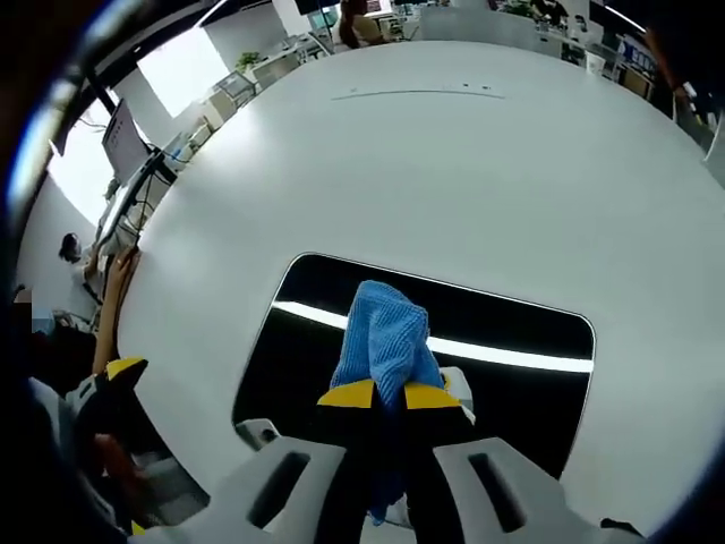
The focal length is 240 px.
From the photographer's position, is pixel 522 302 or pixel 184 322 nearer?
pixel 522 302

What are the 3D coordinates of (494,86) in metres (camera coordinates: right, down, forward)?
(0.194, -0.308, 0.259)

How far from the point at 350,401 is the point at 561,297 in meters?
0.147

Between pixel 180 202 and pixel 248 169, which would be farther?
pixel 180 202

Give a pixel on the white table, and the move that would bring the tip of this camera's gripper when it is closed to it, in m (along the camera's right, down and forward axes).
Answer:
(452,158), offset (0.062, -0.167, 0.070)

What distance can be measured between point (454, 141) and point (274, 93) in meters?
0.600

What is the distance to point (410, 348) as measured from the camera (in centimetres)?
9.2

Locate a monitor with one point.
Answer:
[120,141]

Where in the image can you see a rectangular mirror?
(499, 329)

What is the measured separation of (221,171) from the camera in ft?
1.027

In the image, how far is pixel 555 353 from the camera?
0.110m

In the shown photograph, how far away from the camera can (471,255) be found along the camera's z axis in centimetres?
15.4

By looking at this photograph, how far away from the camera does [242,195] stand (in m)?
0.252

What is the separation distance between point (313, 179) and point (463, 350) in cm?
20.8

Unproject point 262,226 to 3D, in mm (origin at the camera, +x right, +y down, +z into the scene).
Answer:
(-112, -49, 215)

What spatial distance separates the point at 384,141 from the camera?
0.754 feet

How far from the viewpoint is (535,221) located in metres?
0.153

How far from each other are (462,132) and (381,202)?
0.134 metres

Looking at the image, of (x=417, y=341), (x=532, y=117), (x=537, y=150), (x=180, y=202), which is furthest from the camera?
(x=180, y=202)

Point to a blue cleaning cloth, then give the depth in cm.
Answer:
[385,334], 9.7 cm

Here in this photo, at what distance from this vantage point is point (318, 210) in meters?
0.204
